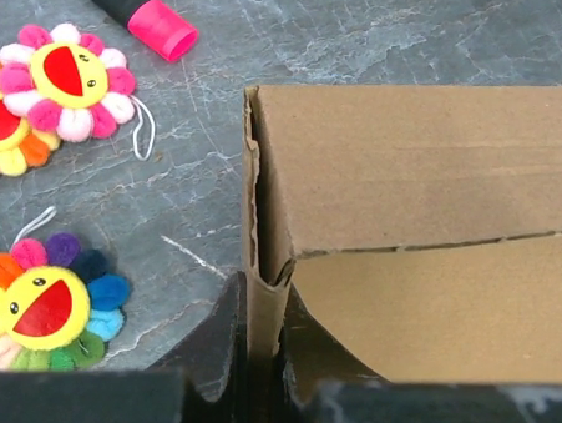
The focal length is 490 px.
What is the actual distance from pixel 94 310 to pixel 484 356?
0.592 feet

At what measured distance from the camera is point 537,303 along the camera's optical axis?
0.195m

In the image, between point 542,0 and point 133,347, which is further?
point 542,0

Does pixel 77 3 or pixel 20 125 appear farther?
pixel 77 3

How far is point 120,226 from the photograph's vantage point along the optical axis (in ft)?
0.855

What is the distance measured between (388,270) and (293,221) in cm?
9.3

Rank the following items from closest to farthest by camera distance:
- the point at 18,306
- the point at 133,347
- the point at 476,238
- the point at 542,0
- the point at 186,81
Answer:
1. the point at 476,238
2. the point at 18,306
3. the point at 133,347
4. the point at 186,81
5. the point at 542,0

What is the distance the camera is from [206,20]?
0.307 m

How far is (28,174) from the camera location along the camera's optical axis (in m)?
0.262

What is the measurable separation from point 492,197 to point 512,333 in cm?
13.0

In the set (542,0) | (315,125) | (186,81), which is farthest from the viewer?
(542,0)

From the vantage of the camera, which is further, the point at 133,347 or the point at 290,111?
the point at 133,347

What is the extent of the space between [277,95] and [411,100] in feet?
0.107

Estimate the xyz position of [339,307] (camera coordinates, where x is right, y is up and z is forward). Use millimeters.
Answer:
(21, -35, 176)

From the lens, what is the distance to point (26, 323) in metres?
0.222

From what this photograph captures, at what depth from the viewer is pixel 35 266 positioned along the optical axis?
23.1cm

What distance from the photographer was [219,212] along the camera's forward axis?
0.888 ft

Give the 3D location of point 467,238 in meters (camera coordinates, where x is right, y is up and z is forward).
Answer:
(0.034, -0.005, 0.088)

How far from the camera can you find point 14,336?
220 mm

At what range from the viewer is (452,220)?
0.299ft

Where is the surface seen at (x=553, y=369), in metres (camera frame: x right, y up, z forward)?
(0.124, -0.072, 0.222)

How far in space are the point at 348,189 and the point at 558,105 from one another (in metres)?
0.066

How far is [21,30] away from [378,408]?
0.291 metres
